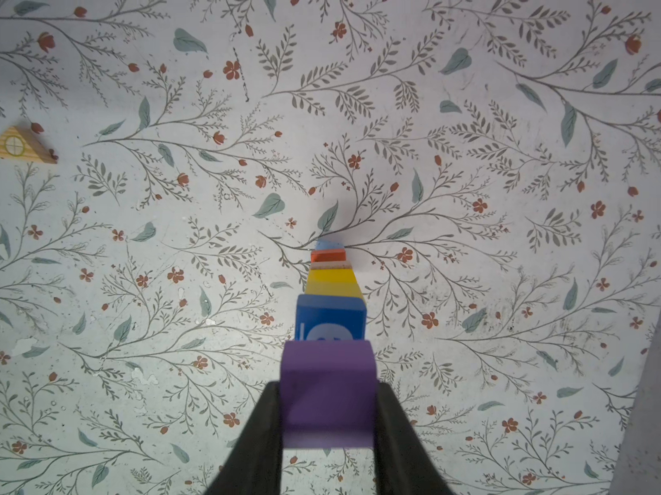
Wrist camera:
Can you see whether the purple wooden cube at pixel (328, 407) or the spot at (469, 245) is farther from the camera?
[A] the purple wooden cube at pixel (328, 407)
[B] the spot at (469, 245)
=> [B] the spot at (469, 245)
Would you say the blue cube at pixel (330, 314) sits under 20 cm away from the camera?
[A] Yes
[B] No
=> [A] Yes
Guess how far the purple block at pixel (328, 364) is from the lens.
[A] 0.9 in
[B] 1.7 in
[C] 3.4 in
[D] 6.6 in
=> [C] 3.4 in
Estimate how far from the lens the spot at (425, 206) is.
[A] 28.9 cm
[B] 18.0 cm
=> [A] 28.9 cm
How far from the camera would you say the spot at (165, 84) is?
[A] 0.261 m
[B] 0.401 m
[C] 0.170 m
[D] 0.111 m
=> [A] 0.261 m
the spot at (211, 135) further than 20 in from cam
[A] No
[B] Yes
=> [A] No
